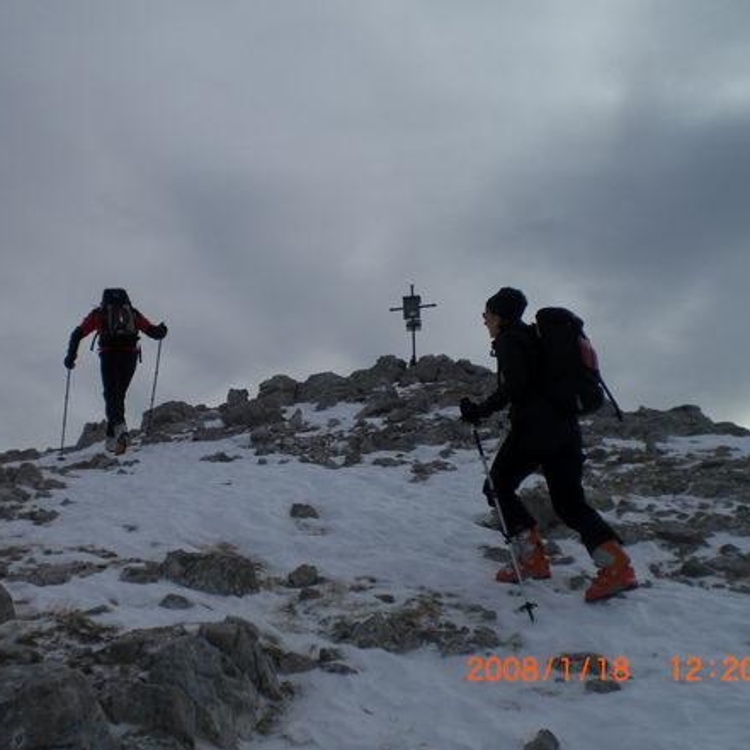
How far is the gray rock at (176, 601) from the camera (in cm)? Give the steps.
Endpoints: (161, 599), (194, 604)
True size ≈ 28.7 cm
Size in pixels = √((194 - 161)² + (604 - 599)²) = 33 px
Focal length ≈ 660 px
Depth = focal length × true size / size in pixels = 660 × 28.7 / 33 = 574.0 cm
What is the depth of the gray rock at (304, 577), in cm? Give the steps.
Endpoints: (286, 578), (322, 578)
True size ≈ 36.4 cm
Size in pixels = 322 - 286 = 36 px
Depth = focal length × true size / size in pixels = 660 × 36.4 / 36 = 667.3 cm
